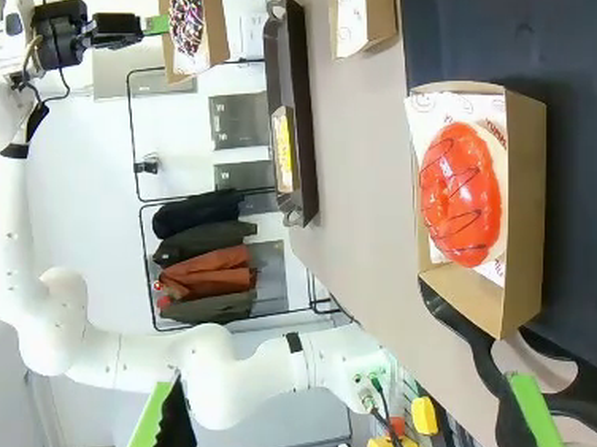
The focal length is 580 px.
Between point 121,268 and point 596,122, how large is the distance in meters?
4.403

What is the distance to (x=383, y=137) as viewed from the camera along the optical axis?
596 mm

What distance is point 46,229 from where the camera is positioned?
423.5 cm

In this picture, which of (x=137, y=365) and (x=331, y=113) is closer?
(x=331, y=113)

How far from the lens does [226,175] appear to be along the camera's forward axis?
4.457m

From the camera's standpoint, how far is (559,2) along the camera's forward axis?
26.9 centimetres

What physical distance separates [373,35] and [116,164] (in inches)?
159.89

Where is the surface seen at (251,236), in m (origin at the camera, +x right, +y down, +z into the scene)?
(-0.366, 0.105, 4.487)

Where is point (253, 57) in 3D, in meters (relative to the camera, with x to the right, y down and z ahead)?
(-0.360, -1.291, 4.362)

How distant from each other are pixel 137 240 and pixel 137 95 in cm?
111.4

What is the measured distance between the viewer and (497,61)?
34.0 centimetres

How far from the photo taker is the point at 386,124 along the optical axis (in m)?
0.577

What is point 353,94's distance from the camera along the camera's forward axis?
680mm

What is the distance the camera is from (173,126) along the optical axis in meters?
4.339

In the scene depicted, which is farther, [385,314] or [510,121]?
[385,314]

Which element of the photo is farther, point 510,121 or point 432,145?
point 432,145

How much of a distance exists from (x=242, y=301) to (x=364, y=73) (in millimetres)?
3860
